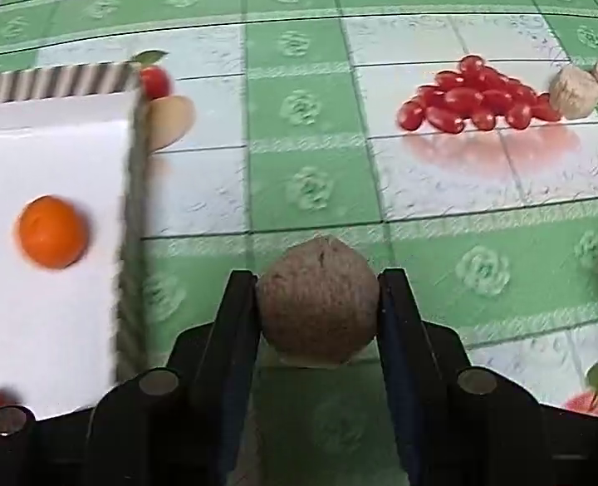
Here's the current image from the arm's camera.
> So how far away from us is the point at (304, 390) in this picture? Measure in inches. Just the number.
7.3
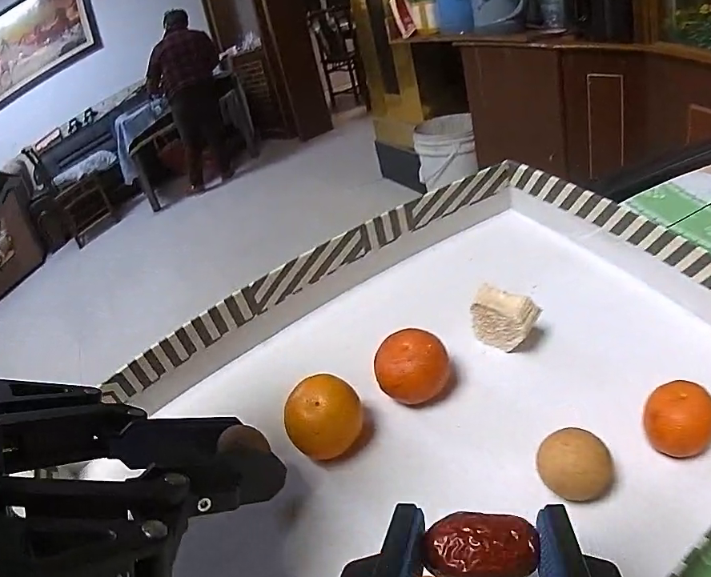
> So how far away from us is the point at (130, 93) in this picture? Measure in inches. Just the number.
151.0
